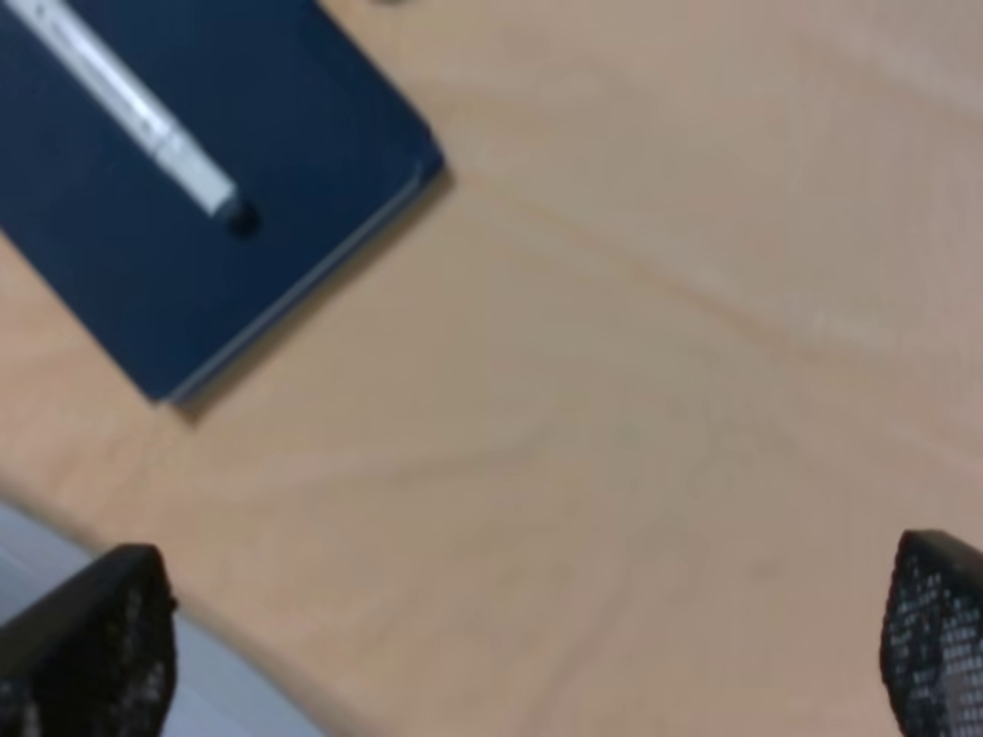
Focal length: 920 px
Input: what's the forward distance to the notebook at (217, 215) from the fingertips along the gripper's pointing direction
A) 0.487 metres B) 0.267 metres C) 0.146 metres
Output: B
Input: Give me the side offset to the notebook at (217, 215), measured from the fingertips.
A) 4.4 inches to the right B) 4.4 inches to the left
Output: B
